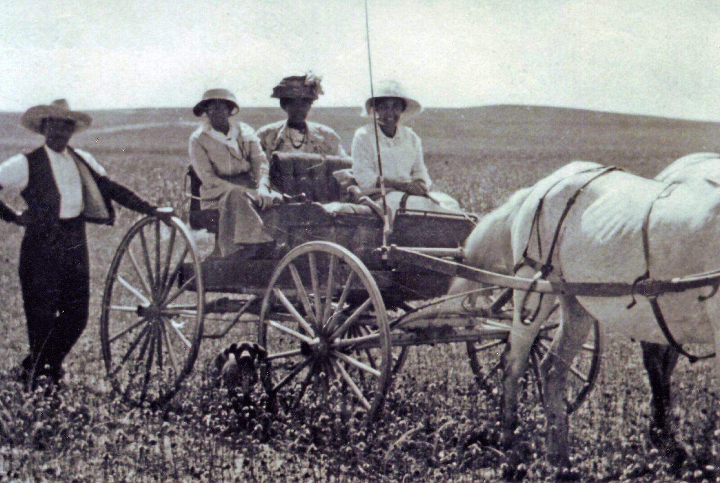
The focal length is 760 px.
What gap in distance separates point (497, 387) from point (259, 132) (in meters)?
3.44

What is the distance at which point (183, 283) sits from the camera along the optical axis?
632 centimetres

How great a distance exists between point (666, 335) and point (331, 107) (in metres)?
25.3

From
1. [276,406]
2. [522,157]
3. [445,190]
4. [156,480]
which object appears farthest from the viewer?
[522,157]

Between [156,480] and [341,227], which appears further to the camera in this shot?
[341,227]

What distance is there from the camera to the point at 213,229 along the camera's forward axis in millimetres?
6371

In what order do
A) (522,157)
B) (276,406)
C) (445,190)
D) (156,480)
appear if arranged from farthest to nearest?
(522,157) > (445,190) > (276,406) > (156,480)

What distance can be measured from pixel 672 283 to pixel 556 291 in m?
0.73

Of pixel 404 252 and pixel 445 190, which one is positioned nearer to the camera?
pixel 404 252

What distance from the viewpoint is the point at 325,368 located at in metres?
5.32

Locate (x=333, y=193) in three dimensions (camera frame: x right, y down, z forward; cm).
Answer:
(-24, -43, 675)

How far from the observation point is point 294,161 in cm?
657

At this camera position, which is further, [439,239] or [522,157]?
[522,157]

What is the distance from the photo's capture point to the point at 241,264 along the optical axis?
607 centimetres

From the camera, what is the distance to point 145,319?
252 inches

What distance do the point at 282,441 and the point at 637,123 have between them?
58.2ft

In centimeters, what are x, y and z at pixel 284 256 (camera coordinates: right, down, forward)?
(-57, 11, 574)

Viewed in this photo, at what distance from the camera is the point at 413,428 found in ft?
15.8

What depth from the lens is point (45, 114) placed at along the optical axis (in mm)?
6121

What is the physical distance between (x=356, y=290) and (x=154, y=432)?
5.56ft

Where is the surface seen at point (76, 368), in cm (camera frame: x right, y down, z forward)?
(-261, 117, 704)

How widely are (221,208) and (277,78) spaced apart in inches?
60.1

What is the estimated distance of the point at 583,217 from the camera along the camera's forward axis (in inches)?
182
